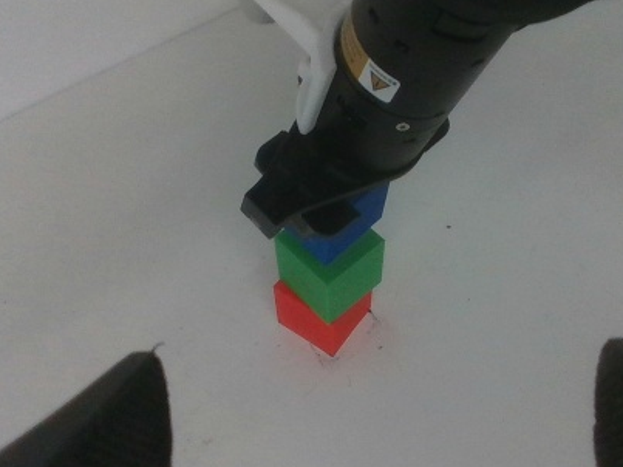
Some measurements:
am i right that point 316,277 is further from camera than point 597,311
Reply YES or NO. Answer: NO
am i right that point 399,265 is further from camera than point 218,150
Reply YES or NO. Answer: NO
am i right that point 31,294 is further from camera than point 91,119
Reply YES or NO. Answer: NO
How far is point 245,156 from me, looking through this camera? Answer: Around 61.0 cm
